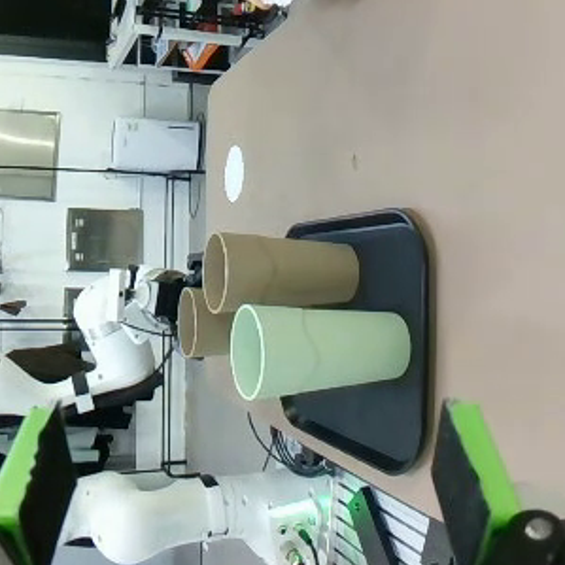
Of the mint cup @ (290, 350) and the tray @ (376, 424), the camera is farther from the tray.
The real-world width of the mint cup @ (290, 350) is close to 0.071 metres.
Physically, the mint cup @ (290, 350) is about 0.172 metres in length.
Relative to the camera, the tan cup @ (246, 269) sits at a depth of 0.681 metres.
